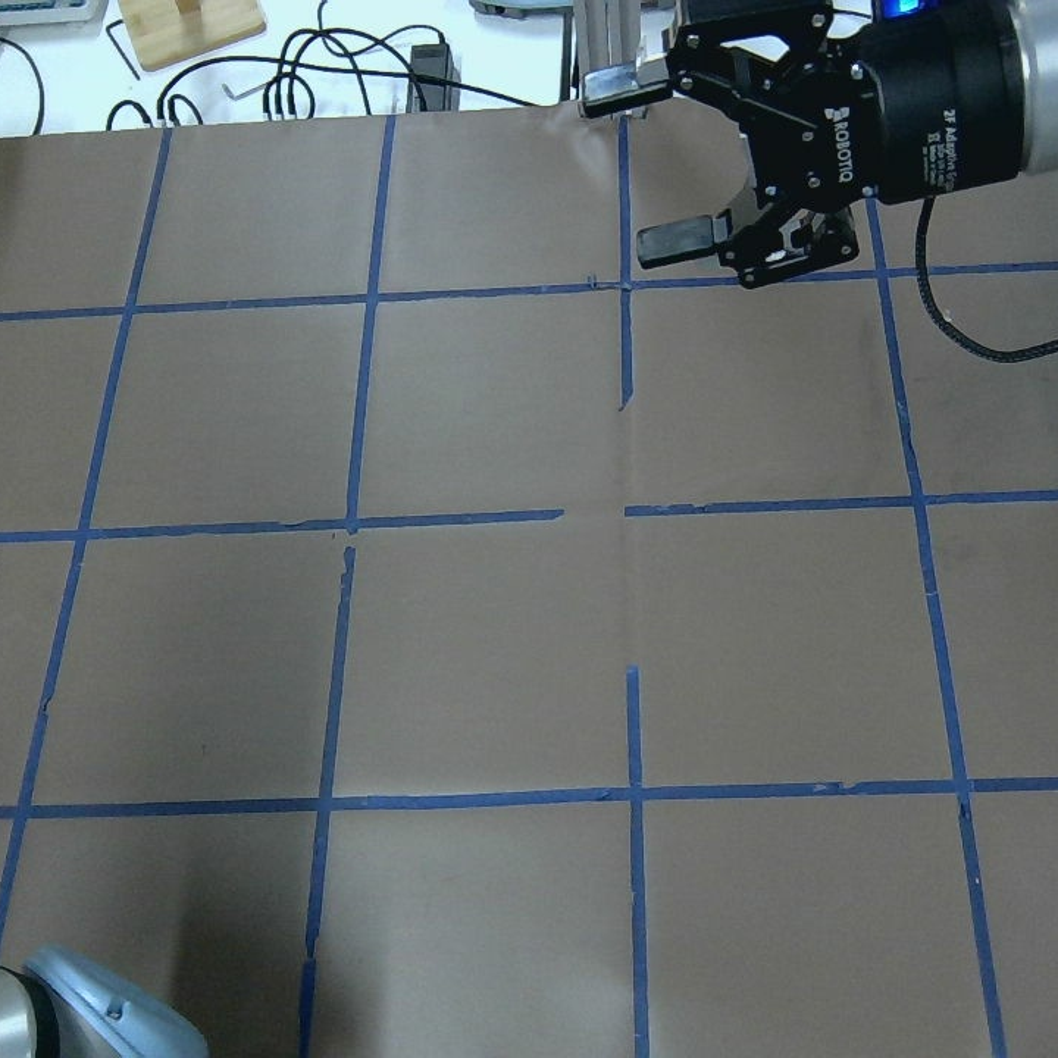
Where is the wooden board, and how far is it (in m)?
(162, 33), 1.264 m
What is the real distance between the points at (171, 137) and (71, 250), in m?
0.166
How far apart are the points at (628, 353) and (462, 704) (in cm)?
35.5
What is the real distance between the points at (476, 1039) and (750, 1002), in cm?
19.3
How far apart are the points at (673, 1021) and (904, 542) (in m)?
0.415
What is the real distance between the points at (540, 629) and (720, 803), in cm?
19.9
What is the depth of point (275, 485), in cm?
91.3
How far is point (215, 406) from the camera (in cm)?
95.1
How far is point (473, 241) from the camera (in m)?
1.016
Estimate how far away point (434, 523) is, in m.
0.893
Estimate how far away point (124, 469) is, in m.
0.934
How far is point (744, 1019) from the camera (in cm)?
71.6
